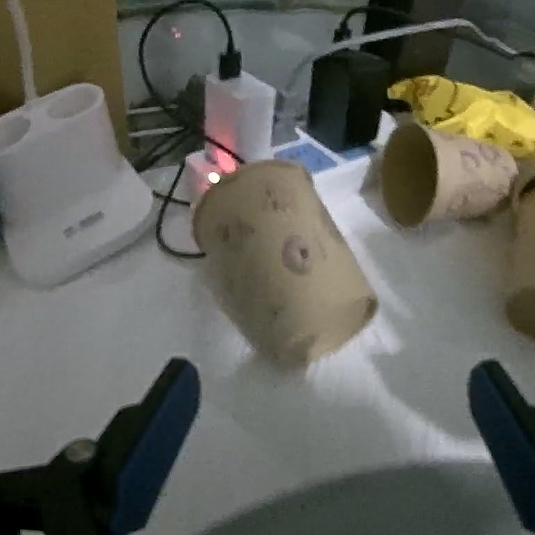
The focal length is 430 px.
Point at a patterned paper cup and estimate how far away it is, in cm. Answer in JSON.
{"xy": [282, 262], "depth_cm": 18.2}
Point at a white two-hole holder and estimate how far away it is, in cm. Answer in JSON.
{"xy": [71, 190], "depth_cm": 22.7}
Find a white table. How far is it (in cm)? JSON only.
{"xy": [22, 405], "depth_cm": 15.8}
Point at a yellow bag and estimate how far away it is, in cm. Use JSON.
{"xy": [479, 113], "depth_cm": 30.6}
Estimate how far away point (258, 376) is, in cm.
20.0
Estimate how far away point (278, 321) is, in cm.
17.9
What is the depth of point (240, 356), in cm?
20.6
